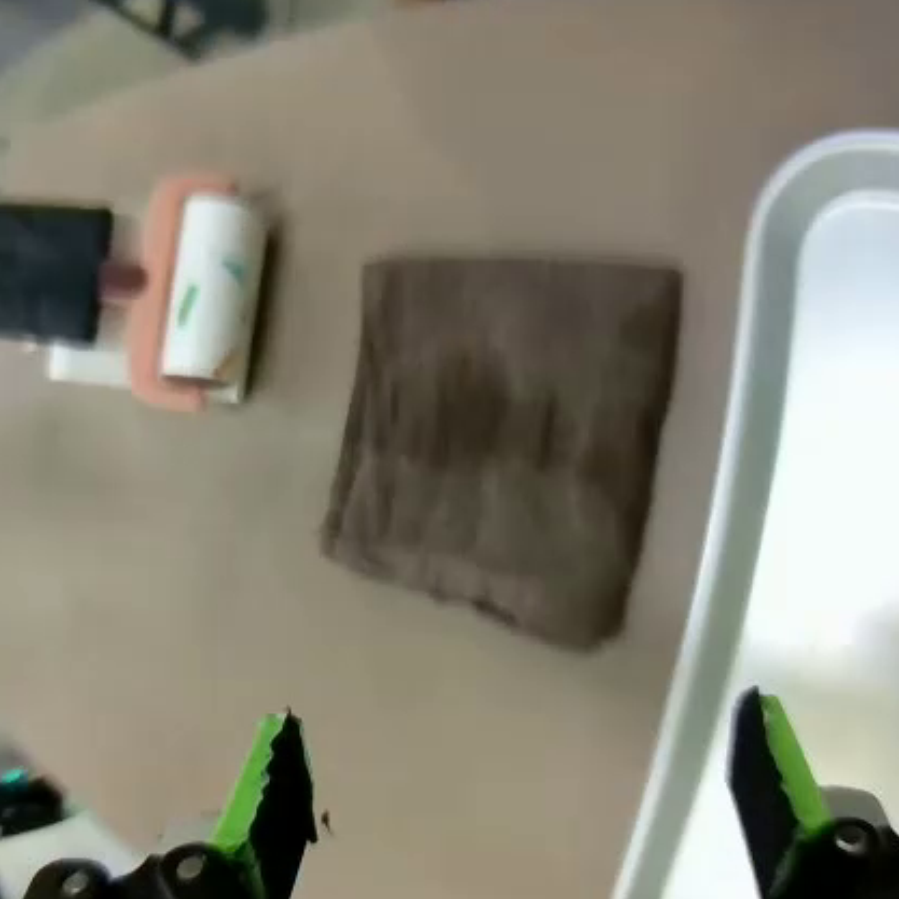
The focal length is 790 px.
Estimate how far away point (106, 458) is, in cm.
56.1
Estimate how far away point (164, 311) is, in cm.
41.5
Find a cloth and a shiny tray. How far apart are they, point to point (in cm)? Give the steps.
Cloth: pixel (514, 440), depth ≈ 33.5 cm
Shiny tray: pixel (891, 496), depth ≈ 24.2 cm
Offset across the image ≈ 12.9 cm
Depth offset = 33.5 − 24.2 = 9.3 cm
Total distance = √(offset across the image² + depth offset²) = √(12.9² + 9.3²) = 15.9 cm
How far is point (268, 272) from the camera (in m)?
0.455
